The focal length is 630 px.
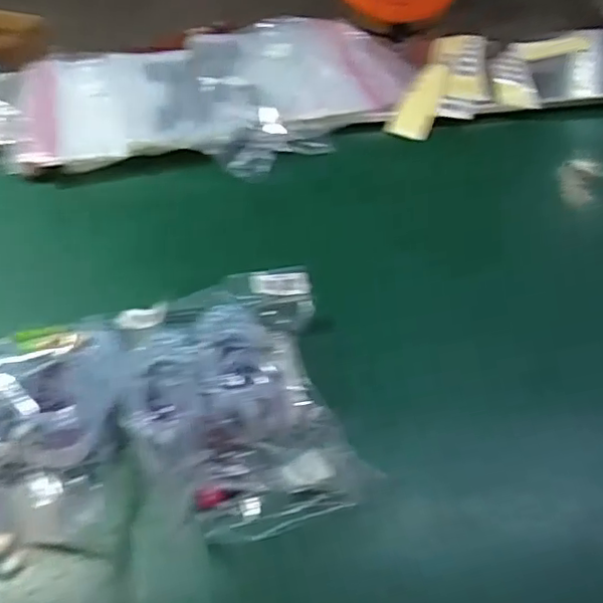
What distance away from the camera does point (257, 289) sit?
0.66 meters

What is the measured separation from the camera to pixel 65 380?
0.57m

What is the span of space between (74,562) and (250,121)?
62.0 centimetres

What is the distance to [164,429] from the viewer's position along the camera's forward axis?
0.54 meters

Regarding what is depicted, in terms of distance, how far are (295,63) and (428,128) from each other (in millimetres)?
253

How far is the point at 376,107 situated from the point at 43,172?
0.49 meters

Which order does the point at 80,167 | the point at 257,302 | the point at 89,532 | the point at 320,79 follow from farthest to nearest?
the point at 320,79 → the point at 80,167 → the point at 257,302 → the point at 89,532

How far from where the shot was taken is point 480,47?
1.02 m

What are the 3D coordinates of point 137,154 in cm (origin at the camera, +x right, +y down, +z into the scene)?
(-23.2, -20.8, 89.3)

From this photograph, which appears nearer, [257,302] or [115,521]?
[115,521]

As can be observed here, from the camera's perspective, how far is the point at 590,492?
112.5cm

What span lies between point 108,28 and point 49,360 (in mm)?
2476

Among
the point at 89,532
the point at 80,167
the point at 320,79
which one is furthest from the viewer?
the point at 320,79

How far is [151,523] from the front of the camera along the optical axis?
0.52 metres

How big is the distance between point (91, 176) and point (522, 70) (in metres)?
0.67

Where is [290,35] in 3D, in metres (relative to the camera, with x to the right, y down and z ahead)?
(-0.017, -0.438, 1.041)

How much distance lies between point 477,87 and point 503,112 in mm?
69

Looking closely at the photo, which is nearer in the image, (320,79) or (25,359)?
(25,359)

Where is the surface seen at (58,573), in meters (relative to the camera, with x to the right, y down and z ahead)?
(-0.198, 0.222, 0.516)

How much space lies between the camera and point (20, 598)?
0.51 m

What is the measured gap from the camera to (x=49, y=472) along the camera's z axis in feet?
1.79

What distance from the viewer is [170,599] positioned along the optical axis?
0.51 metres

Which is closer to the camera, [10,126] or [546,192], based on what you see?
[546,192]
